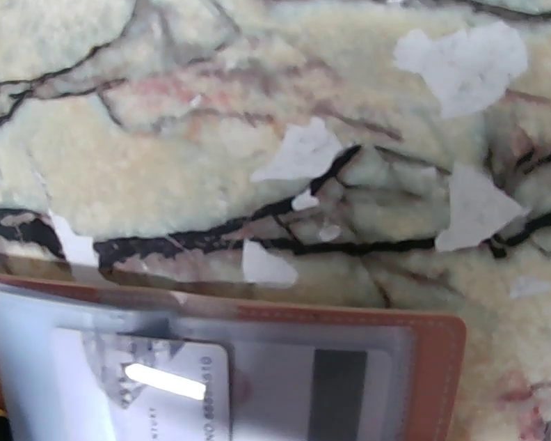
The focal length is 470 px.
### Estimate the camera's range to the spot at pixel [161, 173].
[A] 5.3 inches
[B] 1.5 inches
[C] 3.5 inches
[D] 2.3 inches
[A] 5.3 inches

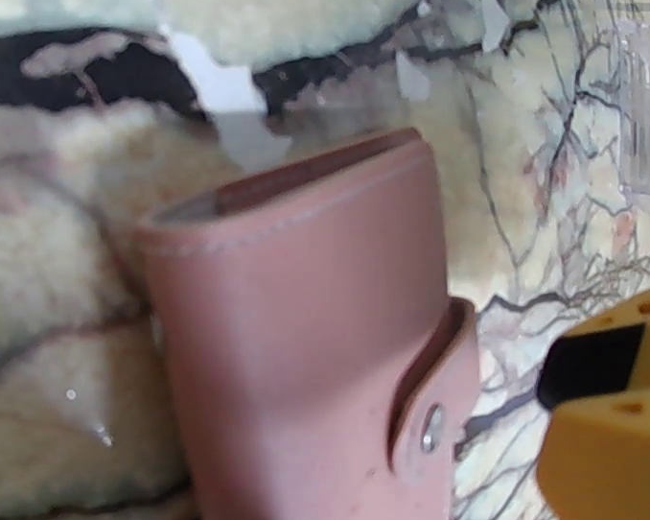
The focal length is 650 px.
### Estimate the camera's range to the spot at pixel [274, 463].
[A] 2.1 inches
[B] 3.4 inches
[B] 3.4 inches

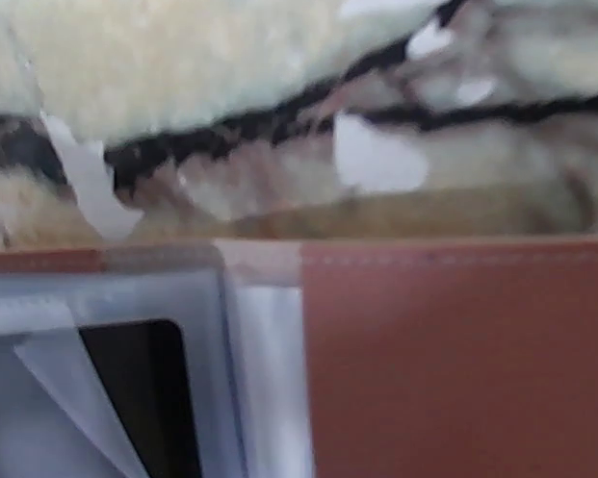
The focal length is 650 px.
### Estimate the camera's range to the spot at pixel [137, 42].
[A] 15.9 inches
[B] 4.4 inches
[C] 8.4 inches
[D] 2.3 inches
[B] 4.4 inches

